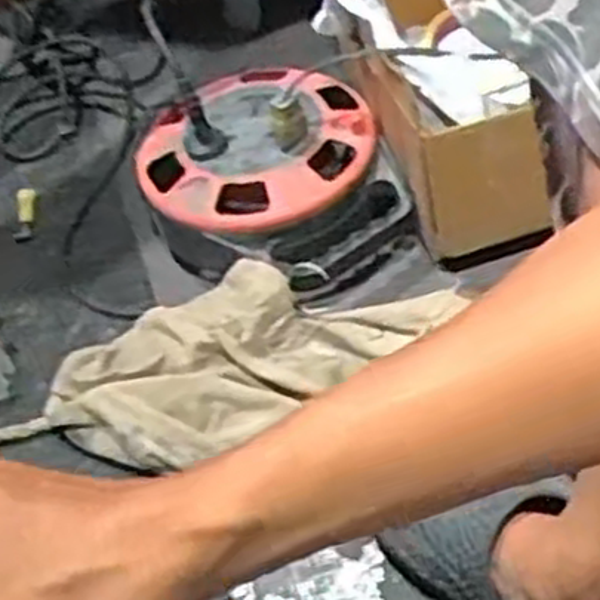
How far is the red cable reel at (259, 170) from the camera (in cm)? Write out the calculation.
Edge pixels: (137, 184), (405, 184)
Real size: about 22.9 cm
Size in pixels = 405 - 137 = 268 px
Focal length: about 1080 px
Distance = focal length * real size / size in pixels = 1080 * 22.9 / 268 = 92.3 cm
